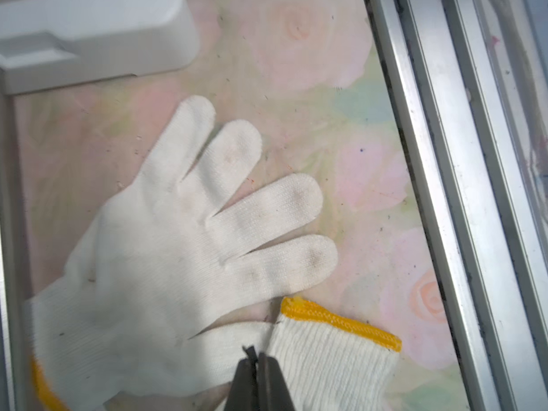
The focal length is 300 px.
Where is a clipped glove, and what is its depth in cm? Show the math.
Pixel: (164, 267)
Edges: (90, 224), (248, 345)
Size in pixels = √((248 - 90)² + (345 - 224)²) = 199 px
Real size ≈ 11.9 cm
Distance = focal length × real size / size in pixels = 300 × 11.9 / 199 = 17.9 cm
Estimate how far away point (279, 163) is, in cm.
18.8
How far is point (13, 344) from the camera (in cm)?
17.6
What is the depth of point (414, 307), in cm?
18.5
